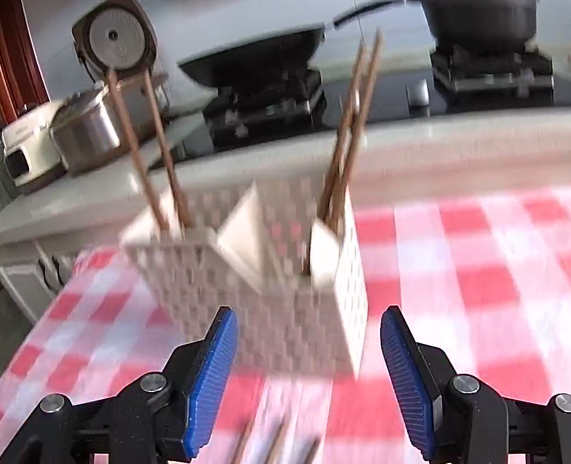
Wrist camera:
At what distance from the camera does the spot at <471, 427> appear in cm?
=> 5.8 cm
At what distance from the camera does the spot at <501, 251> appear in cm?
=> 31.7 cm
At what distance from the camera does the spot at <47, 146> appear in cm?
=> 82.5 cm
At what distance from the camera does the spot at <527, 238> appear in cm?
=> 31.9 cm
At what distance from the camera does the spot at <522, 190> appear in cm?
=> 38.6 cm
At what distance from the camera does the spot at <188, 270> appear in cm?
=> 22.3 cm
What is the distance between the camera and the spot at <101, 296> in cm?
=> 45.5 cm
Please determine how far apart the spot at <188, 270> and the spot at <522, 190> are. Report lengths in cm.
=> 41.4 cm
